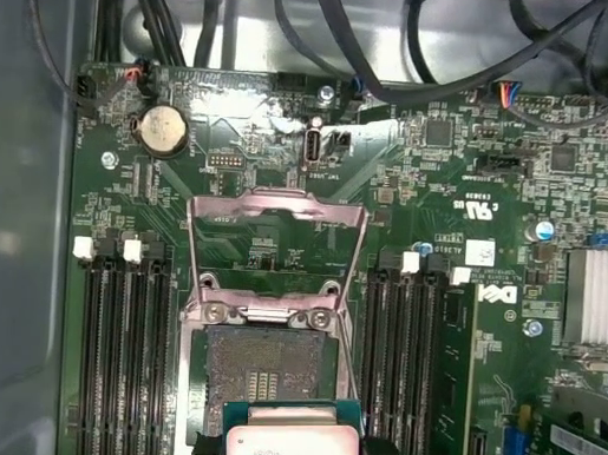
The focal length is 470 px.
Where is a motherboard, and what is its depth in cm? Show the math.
Pixel: (286, 237)
Edges: (67, 282), (566, 299)
Size in pixels = sqrt((566 - 67)**2 + (299 - 282)**2) = 499 px
Physical size ~ 22.6 cm
Distance from the camera = focal length * physical size / size in pixels = 470 * 22.6 / 499 = 21.3 cm
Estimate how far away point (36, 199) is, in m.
0.18
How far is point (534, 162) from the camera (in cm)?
21.1
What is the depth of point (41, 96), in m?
0.18
